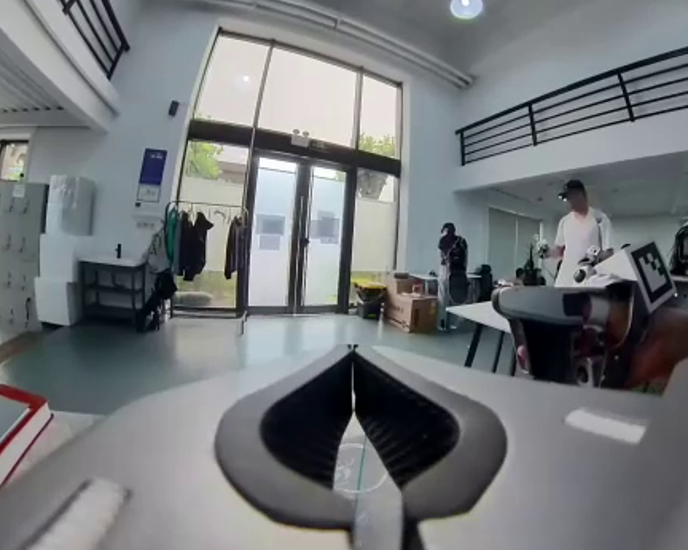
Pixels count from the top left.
1. Roughly how much farther back than the spot at (x=303, y=329) is the spot at (x=421, y=174)?
1: 1.0 meters 2: 0.7 meters
2
2. Find the depth of the spot at (x=265, y=321).
1: 3.3 meters 2: 0.7 meters 3: 7.1 meters 4: 1.6 meters
1
3. Please estimate how far the spot at (x=265, y=321) lies from the spot at (x=521, y=160).
1: 4.5 meters 2: 3.0 meters
1
